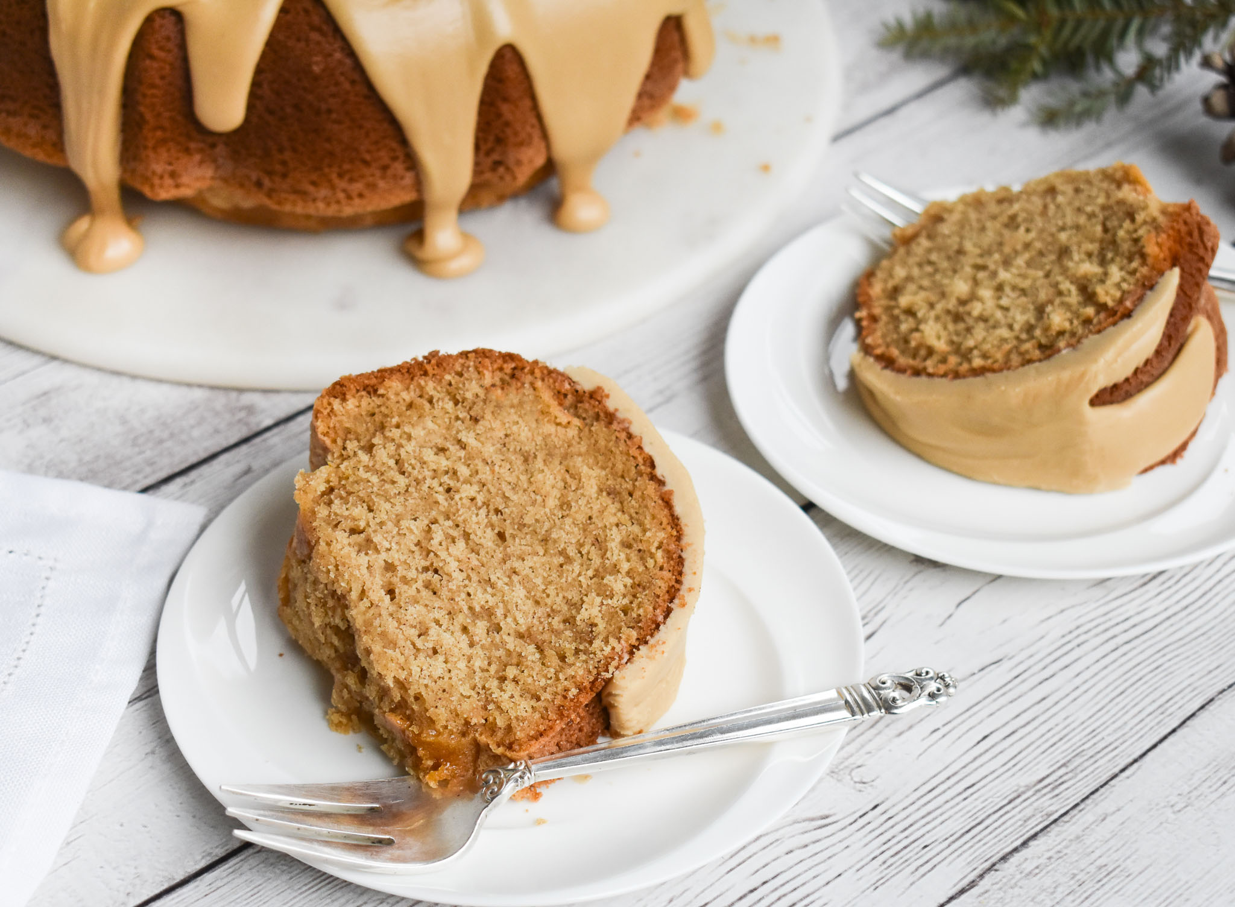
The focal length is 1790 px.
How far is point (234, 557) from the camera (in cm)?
44.2
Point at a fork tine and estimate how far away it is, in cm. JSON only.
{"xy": [310, 828], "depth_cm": 38.7}
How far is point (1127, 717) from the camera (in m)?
0.444
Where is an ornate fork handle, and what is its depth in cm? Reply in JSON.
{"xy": [736, 726], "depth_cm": 40.5}
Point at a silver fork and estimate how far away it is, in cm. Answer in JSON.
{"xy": [457, 821], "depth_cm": 39.0}
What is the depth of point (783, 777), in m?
0.401
